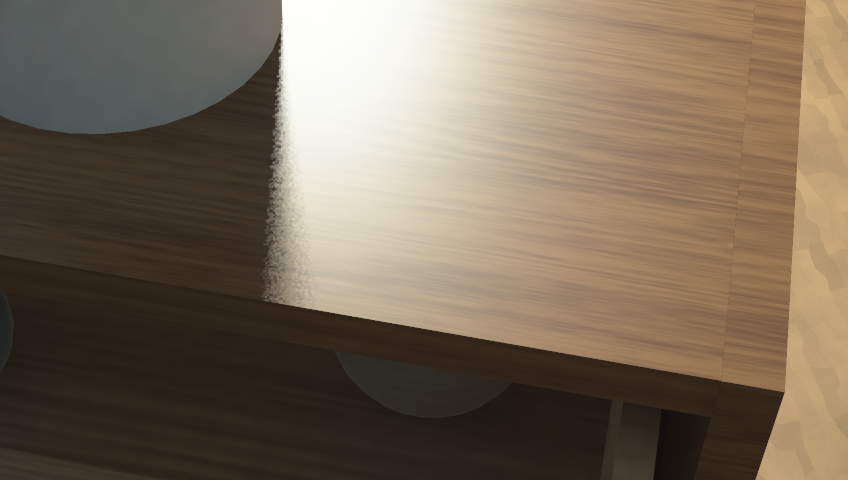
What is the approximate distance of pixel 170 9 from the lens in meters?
0.297

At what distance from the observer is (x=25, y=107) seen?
1.021 feet

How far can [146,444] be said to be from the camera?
15.99 inches

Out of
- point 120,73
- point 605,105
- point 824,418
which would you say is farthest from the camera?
point 824,418

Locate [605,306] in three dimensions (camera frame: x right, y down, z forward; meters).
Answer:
(0.034, 0.013, 0.286)

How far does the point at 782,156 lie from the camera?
0.314 m

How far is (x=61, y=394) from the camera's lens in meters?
0.416

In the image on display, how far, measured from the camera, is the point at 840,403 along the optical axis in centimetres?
74.3

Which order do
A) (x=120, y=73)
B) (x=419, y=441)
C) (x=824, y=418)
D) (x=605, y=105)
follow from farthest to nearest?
(x=824, y=418), (x=419, y=441), (x=605, y=105), (x=120, y=73)

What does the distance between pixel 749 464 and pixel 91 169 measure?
143 mm

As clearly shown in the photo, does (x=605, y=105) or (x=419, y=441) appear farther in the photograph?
(x=419, y=441)

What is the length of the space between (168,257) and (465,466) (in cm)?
14.0

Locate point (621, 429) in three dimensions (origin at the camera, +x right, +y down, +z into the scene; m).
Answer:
(0.040, 0.039, 0.308)

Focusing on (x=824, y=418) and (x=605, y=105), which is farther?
(x=824, y=418)

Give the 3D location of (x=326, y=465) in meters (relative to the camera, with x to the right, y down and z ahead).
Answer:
(-0.026, 0.060, 0.403)

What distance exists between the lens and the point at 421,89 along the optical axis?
0.326 m

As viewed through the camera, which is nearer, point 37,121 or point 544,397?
point 37,121

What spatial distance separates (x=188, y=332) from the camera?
0.432 metres

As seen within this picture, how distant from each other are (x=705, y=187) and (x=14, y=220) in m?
0.138

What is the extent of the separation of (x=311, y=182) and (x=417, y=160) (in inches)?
0.89

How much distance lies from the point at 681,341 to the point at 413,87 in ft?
0.279

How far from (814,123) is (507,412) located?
51.8 centimetres

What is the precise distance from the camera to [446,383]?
1.249 ft
